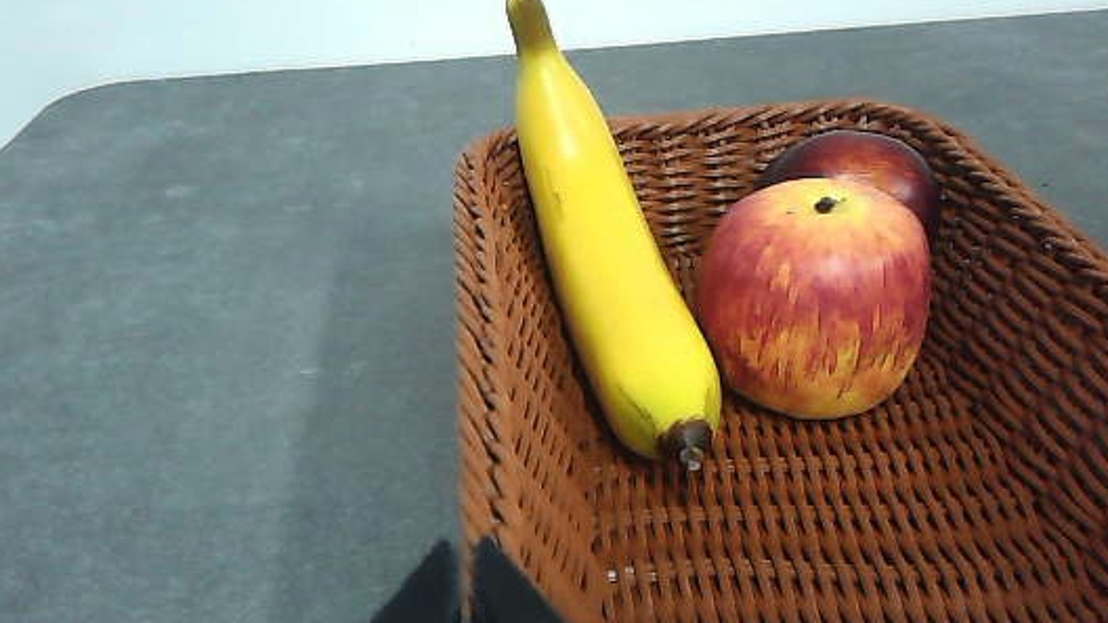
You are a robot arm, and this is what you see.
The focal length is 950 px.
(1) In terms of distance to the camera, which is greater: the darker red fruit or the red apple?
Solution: the darker red fruit
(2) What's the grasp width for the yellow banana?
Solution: about 3.6 cm
